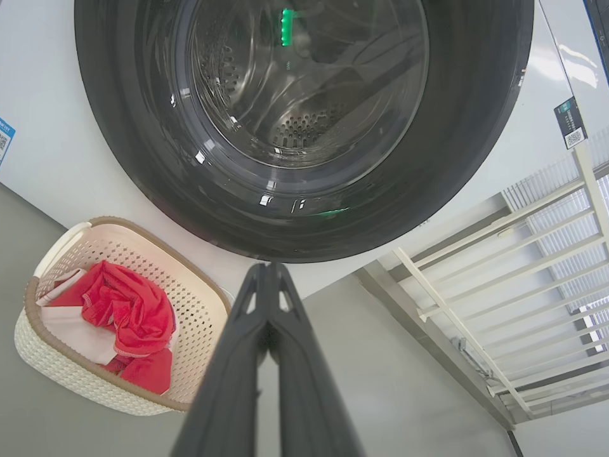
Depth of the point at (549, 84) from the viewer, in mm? roughly 406 millimeters
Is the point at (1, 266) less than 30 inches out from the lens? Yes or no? yes
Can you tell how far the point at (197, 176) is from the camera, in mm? roughly 437 millimeters
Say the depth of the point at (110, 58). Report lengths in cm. roughly 34.0 centimeters
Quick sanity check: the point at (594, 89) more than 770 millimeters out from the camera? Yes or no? no
